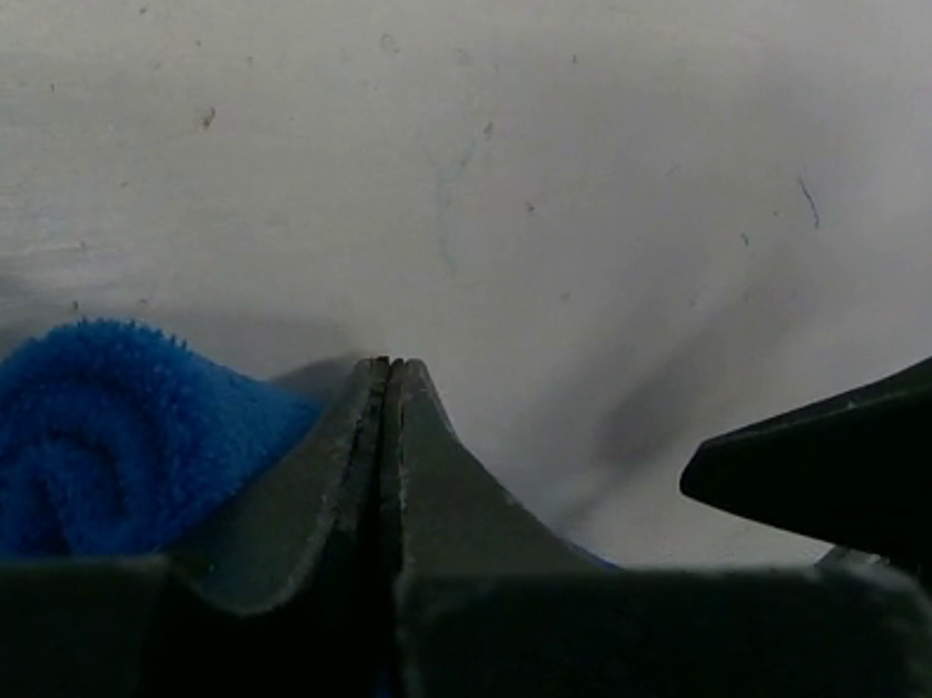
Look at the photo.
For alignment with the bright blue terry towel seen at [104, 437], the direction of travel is left.
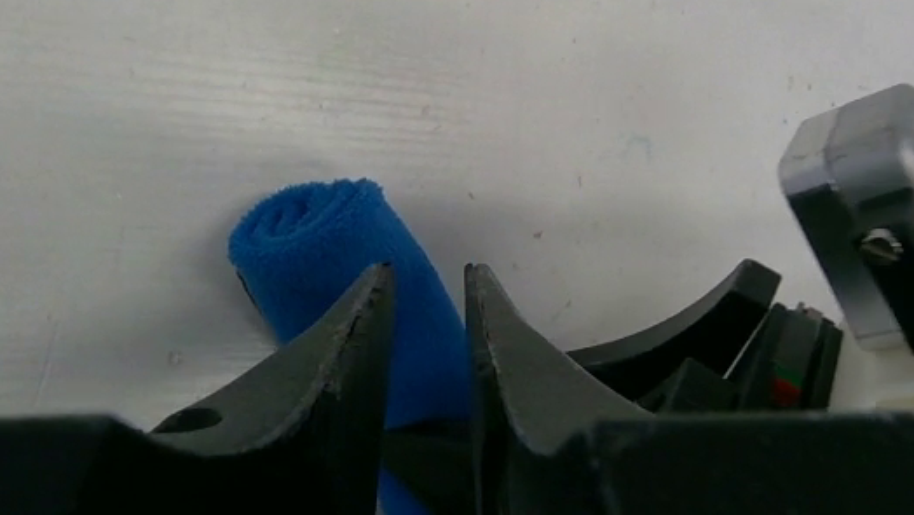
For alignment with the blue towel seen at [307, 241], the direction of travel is left.
